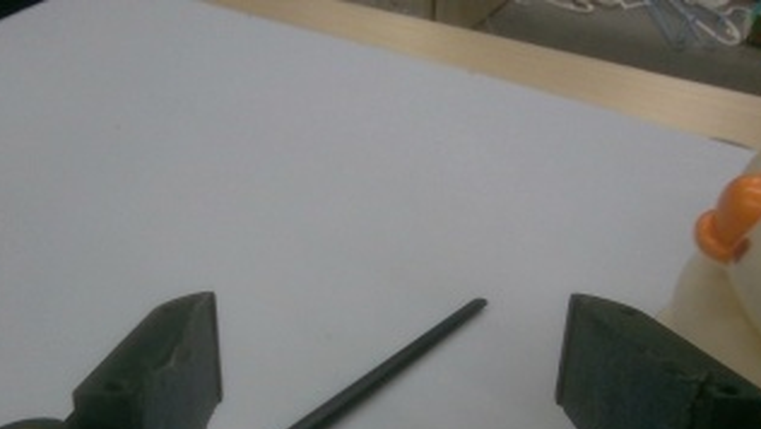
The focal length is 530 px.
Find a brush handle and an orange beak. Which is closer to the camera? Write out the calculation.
Brush handle: pixel (360, 386), depth: about 19.1 cm
Orange beak: pixel (738, 215), depth: about 11.8 cm
Depths: 11.8 < 19.1
Closer to the camera: orange beak
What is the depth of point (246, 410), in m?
0.193
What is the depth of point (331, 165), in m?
0.284
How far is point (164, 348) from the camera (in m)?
0.076
